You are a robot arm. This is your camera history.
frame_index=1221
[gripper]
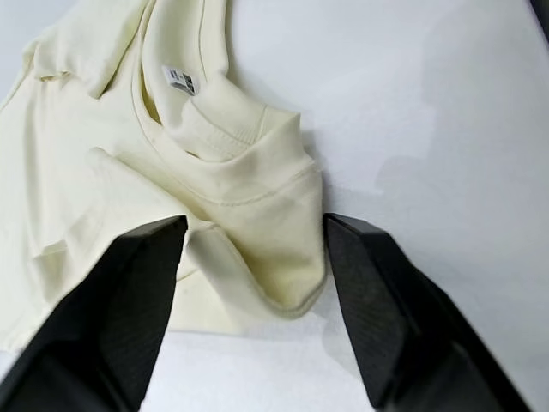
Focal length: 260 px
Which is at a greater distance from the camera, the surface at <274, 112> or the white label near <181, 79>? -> white label near <181, 79>
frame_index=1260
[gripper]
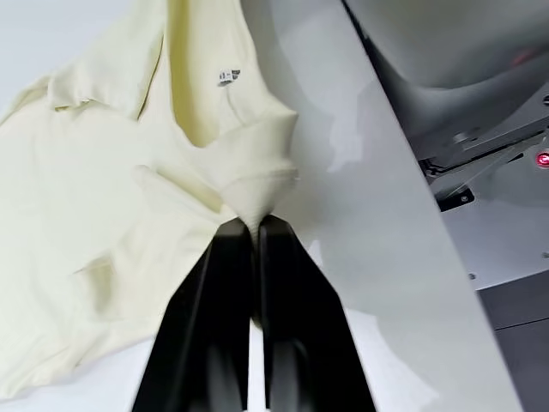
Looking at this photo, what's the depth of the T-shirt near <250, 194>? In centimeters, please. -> 8.1
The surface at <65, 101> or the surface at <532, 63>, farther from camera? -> surface at <65, 101>
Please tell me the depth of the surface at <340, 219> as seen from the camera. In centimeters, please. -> 14.1
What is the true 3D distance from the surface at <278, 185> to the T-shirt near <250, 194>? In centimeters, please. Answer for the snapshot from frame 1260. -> 0.9
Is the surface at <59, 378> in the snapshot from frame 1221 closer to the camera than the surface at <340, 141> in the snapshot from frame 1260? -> yes
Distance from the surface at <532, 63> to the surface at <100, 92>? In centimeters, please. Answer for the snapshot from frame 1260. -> 28.8
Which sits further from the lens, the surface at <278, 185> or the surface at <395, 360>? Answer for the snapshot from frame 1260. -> surface at <395, 360>
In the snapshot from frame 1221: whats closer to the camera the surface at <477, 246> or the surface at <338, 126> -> surface at <477, 246>
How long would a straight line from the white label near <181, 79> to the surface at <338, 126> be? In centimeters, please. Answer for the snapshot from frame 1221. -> 7.8
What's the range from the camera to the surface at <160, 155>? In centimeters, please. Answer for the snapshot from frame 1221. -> 13.3
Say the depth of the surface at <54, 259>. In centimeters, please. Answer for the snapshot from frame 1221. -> 19.3
